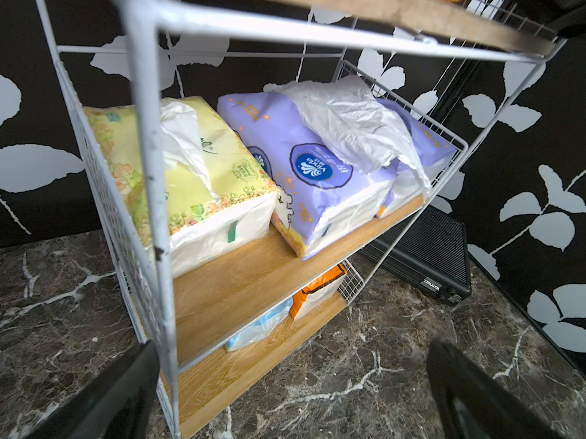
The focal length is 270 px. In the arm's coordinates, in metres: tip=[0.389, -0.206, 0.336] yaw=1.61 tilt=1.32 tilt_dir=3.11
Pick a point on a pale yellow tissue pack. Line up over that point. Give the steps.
Pale yellow tissue pack: at (212, 226)
Where the gripper would land: below the picture
Offset right in the picture ≈ -0.044 m
Offset up in the picture ≈ 0.075 m
Picture right, in the arm's axes = (cos(yaw), sin(yaw)) = (cos(1.61), sin(1.61)) = (-0.039, 0.999)
Picture up, in the arm's axes = (-sin(yaw), cos(yaw)) = (-0.999, -0.039)
Move = offset right × picture right + offset up × picture up = -0.044 × (-0.039, 0.999) + 0.075 × (-0.999, -0.039) = (-0.073, -0.047) m
Goal = tip + move = (0.389, -0.206) + (-0.073, -0.047) = (0.316, -0.253) m
Distance to move = √((-0.073)² + (-0.047)²) = 0.087 m
Lined up before moving (within 0.02 m)? 0.087 ≥ 0.02, so no
